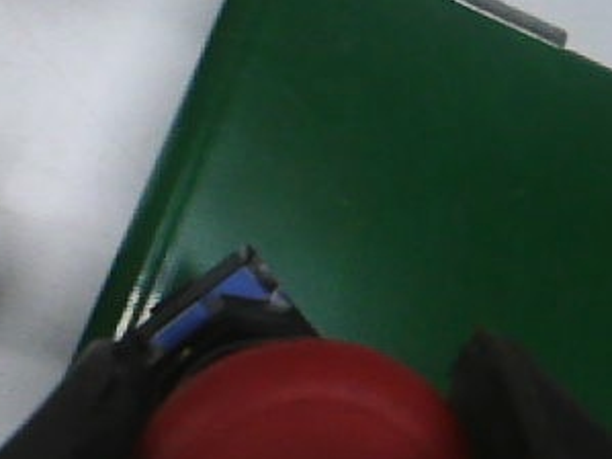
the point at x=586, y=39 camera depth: 12.7 in.
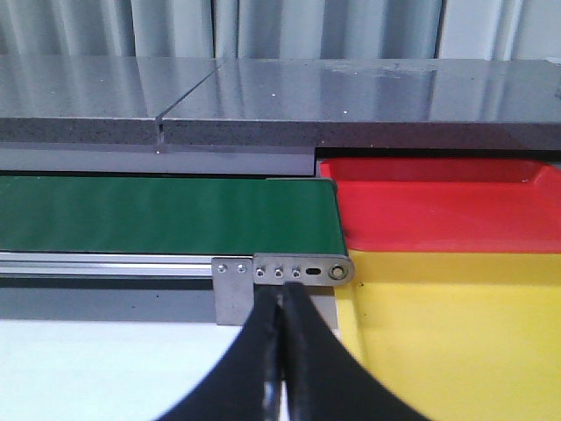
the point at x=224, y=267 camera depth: 13.6 in.
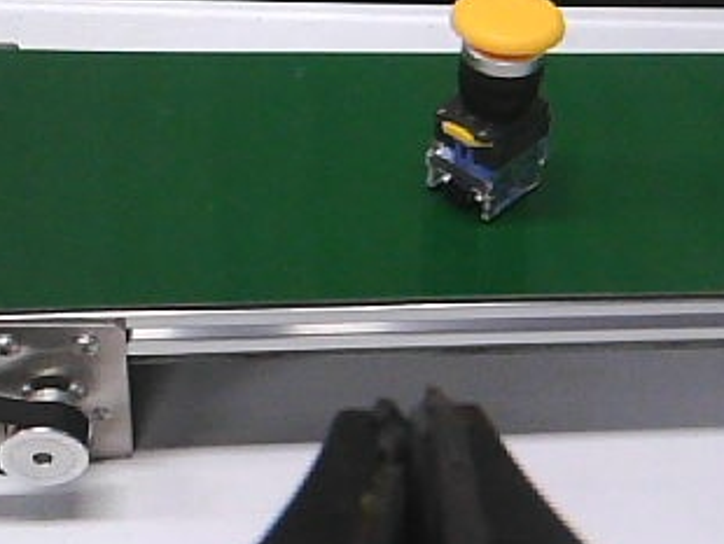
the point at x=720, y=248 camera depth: 15.9 in.
